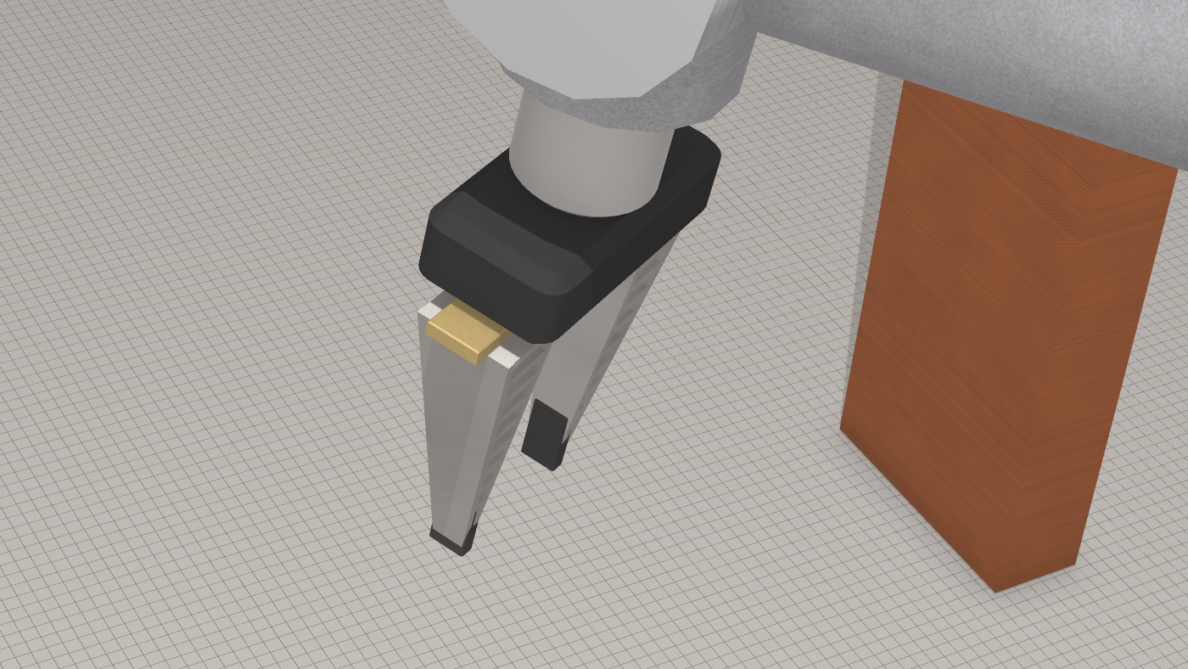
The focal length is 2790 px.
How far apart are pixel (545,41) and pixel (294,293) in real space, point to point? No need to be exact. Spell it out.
two hundred four centimetres
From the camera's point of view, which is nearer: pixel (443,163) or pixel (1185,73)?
pixel (1185,73)
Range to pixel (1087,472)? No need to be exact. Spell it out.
two hundred forty-nine centimetres
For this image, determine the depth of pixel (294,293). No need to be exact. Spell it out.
two hundred eighty centimetres
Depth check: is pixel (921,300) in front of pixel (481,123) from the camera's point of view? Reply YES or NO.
YES
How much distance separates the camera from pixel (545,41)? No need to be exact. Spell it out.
seventy-eight centimetres
